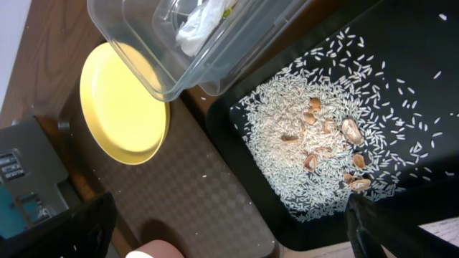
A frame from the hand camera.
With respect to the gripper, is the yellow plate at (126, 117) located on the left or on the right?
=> left
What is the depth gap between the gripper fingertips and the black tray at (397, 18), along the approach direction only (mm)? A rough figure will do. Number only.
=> 144
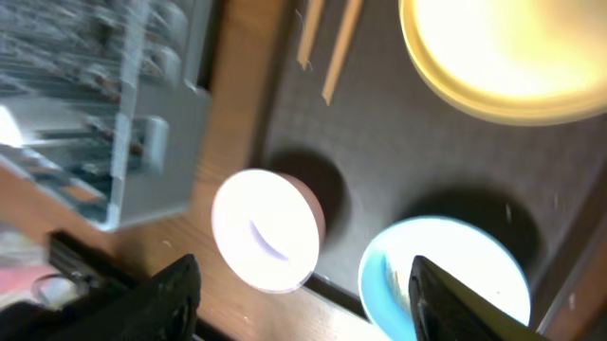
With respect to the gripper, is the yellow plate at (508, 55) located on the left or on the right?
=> right
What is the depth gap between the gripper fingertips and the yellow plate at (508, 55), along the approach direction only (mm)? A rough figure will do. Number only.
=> 177
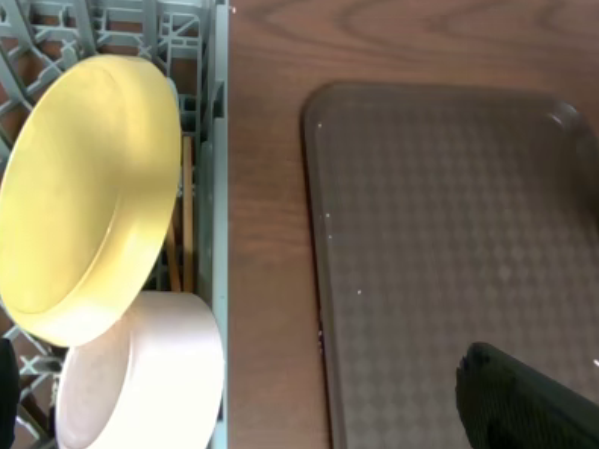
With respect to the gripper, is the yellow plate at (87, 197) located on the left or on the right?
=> left
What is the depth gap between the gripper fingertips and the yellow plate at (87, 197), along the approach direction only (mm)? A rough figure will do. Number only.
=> 167
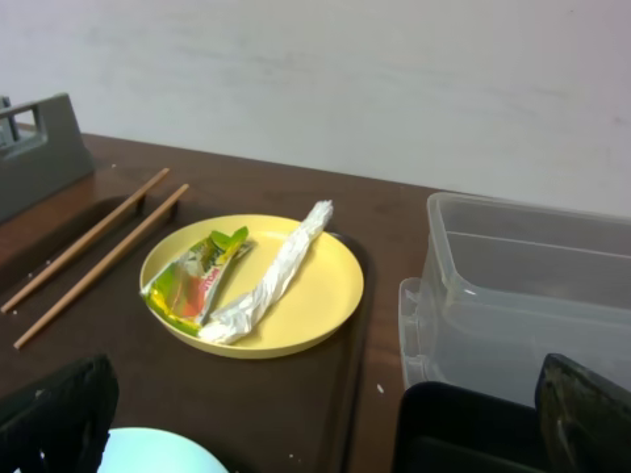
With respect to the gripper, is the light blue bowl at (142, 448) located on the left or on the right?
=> left
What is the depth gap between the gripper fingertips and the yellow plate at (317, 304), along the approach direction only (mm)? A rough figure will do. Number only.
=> 231
